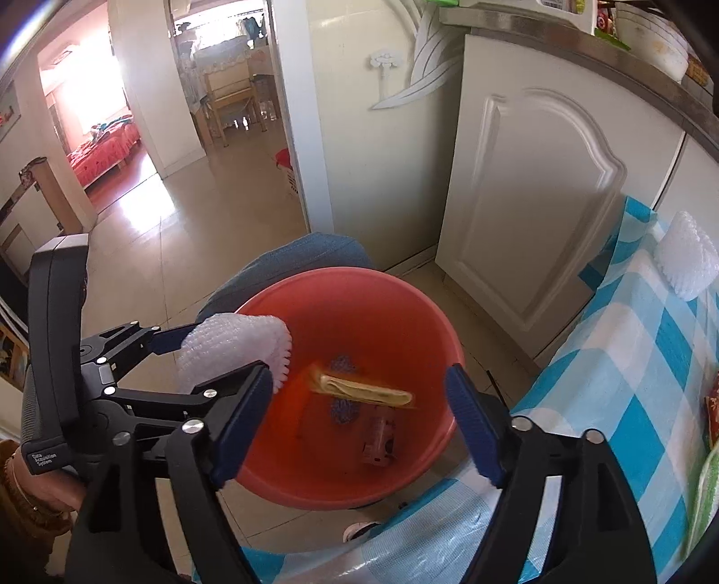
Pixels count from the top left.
Query: the spot at (x=238, y=131) further from lens than the spot at (x=508, y=200)
Write 1 for yes and 0 for no.
Result: 1
Query: Range to the spot at (x=160, y=280)? Tell me briefly.
Result: I'd estimate 1022 millimetres.
Query: Is the spot at (x=458, y=146) in excess of 300 millimetres from the lens? Write 1 for yes and 0 for no.
Result: 1
